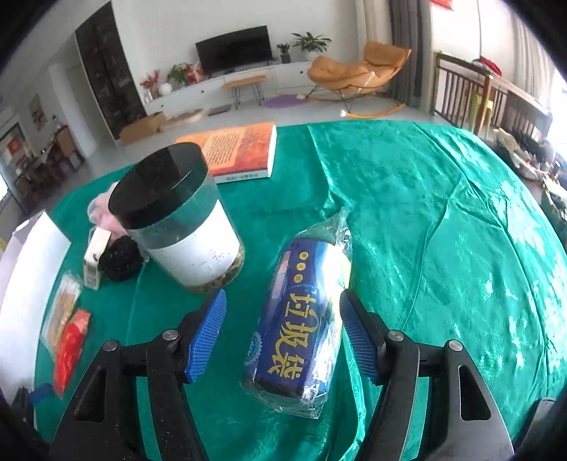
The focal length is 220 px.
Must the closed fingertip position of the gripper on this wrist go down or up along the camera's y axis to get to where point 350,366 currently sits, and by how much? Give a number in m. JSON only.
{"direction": "down", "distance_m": 0.059}

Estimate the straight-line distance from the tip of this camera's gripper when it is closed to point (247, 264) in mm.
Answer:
89

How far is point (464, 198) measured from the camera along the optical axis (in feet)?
0.72

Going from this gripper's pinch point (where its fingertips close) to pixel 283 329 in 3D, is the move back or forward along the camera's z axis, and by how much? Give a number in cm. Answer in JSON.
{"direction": "back", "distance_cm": 3.7}

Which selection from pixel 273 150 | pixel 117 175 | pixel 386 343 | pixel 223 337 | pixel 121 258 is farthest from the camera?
pixel 117 175

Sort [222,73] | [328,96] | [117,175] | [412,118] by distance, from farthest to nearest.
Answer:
[222,73] → [328,96] → [412,118] → [117,175]

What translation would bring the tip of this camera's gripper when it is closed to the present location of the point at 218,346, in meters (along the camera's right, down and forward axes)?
(-0.053, 0.057, 0.033)

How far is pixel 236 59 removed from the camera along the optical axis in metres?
1.91

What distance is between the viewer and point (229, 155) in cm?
31.2

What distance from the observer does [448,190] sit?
0.763 feet

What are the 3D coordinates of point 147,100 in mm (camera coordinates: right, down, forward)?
(-1739, -1763, 2085)

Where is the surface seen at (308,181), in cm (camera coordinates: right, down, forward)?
(3.7, -7.0, 27.8)

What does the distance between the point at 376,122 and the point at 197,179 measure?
1.314 feet

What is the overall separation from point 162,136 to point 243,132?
7.587 feet

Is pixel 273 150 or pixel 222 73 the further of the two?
pixel 222 73

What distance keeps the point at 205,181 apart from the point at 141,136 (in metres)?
2.87

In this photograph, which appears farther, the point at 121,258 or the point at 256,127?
the point at 256,127

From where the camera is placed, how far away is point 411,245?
193 mm

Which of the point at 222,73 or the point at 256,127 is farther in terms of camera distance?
the point at 222,73

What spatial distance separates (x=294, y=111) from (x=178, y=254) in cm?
197.0

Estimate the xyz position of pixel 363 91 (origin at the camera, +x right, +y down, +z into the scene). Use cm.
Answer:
(64.5, -111.1, 134.9)

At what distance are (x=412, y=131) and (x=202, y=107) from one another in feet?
8.52

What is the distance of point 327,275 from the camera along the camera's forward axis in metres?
0.11

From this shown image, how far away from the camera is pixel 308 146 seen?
337 mm

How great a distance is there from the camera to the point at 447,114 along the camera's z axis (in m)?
1.33

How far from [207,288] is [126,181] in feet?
0.39

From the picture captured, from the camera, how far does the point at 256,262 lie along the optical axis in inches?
8.30
